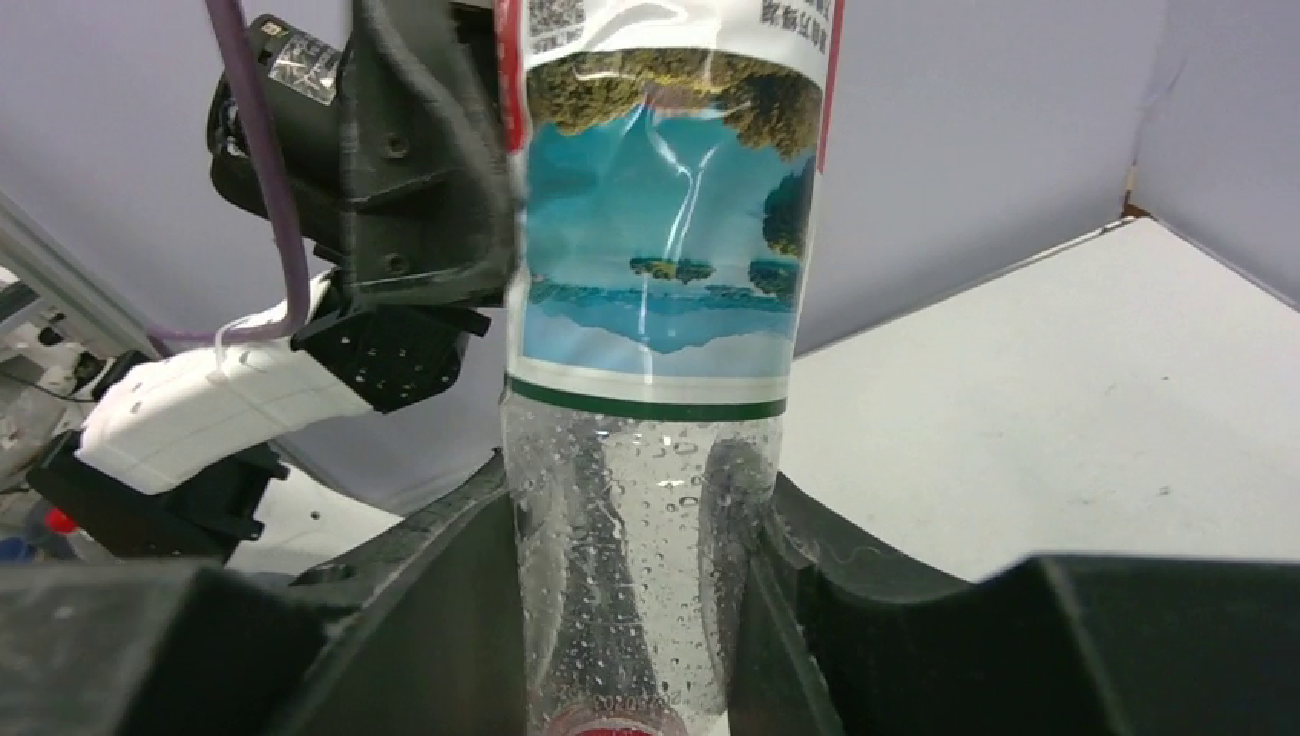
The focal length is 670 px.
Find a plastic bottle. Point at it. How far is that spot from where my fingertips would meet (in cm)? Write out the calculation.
Where the fingertips would meet: pixel (631, 448), depth ≈ 14.9 cm
Plastic bottle: pixel (666, 100), depth ≈ 8.8 cm
Forward = object depth - fingertip depth = 8.8 - 14.9 = -6.1 cm
Right of the fingertips ≈ 0.6 cm
Down from the fingertips ≈ -5.3 cm
Straight-line distance = √(forward² + right² + down²) = √((-6.1)² + 0.6² + (-5.3)²) = 8.1 cm
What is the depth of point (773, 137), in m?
0.093
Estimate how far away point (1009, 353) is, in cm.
71.1
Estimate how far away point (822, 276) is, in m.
0.776
